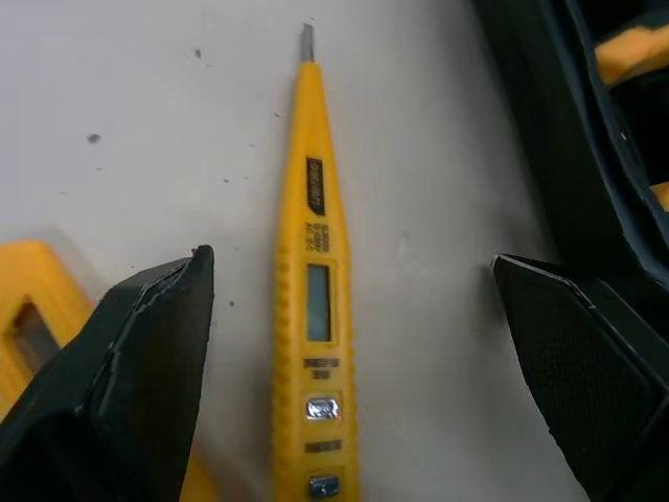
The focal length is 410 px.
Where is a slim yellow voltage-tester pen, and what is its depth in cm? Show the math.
Pixel: (314, 303)
Opposite edges: (275, 264), (350, 263)
Size in pixels = √((350 - 275)² + (264 - 263)²) = 75 px
Physical size ≈ 1.8 cm
Distance from the camera = focal length · physical size / size in pixels = 410 · 1.8 / 75 = 9.8 cm
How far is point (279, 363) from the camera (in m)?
0.086
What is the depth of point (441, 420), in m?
0.094
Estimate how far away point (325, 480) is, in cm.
8.2
